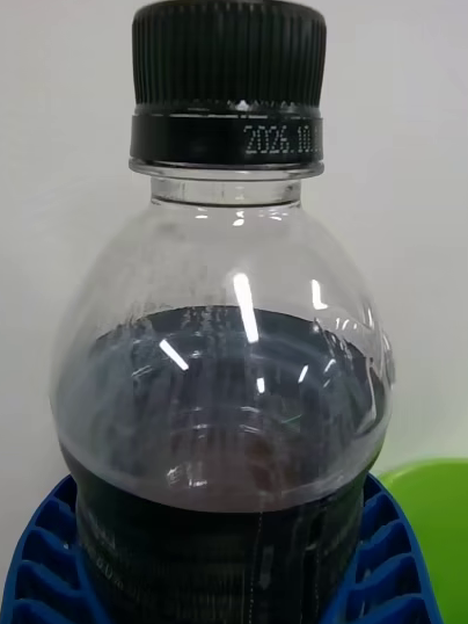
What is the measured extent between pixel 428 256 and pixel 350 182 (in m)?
0.069

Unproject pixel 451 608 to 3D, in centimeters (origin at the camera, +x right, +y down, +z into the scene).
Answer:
(14.5, 19.8, 30.0)

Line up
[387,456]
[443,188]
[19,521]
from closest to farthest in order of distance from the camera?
[19,521]
[443,188]
[387,456]

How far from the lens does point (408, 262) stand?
0.792 ft

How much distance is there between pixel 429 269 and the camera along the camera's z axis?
250 millimetres

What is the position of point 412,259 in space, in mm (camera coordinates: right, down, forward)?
(94, -28, 242)

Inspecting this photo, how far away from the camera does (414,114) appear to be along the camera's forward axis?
0.696 feet

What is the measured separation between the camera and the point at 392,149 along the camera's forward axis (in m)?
0.213

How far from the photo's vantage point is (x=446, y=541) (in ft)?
0.991

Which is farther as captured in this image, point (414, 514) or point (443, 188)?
point (414, 514)

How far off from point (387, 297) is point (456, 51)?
0.117 metres

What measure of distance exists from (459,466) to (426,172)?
7.66 inches

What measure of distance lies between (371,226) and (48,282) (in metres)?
0.150

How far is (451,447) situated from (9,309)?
29.2cm

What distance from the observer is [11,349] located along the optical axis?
6.69 inches

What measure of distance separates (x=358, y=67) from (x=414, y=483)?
0.246 metres

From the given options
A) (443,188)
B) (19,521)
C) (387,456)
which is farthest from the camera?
(387,456)

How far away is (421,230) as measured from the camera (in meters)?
0.238

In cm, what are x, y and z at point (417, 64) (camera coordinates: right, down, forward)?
(8.1, -11.0, 20.5)

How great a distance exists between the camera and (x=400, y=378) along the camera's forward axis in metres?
0.270

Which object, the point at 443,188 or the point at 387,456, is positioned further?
the point at 387,456

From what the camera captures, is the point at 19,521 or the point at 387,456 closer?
the point at 19,521

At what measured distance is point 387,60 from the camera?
0.198 m
